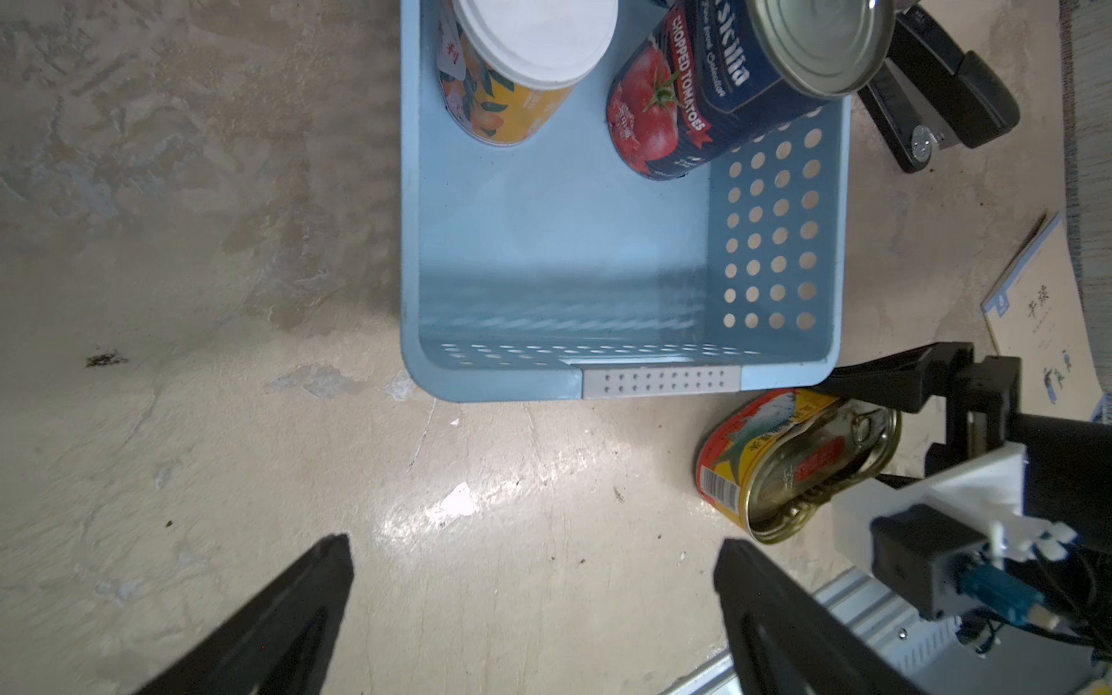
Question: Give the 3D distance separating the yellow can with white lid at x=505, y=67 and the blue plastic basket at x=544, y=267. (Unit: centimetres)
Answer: 10.0 centimeters

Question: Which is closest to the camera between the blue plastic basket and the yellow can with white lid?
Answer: The yellow can with white lid

